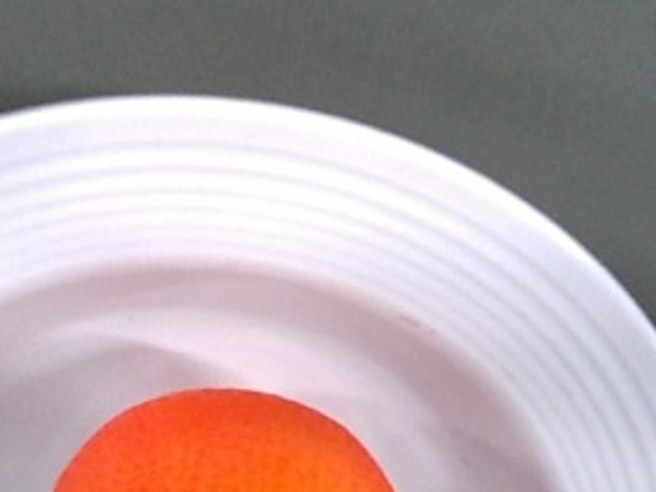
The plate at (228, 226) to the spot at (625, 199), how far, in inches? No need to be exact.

3 inches

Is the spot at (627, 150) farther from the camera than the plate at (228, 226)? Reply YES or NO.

YES

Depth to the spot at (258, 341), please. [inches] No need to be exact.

7 inches

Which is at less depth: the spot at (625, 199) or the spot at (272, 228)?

the spot at (272, 228)

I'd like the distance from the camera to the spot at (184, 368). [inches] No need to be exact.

8 inches

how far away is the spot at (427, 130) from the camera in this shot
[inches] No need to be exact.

8 inches

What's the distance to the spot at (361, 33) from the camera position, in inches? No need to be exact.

7 inches

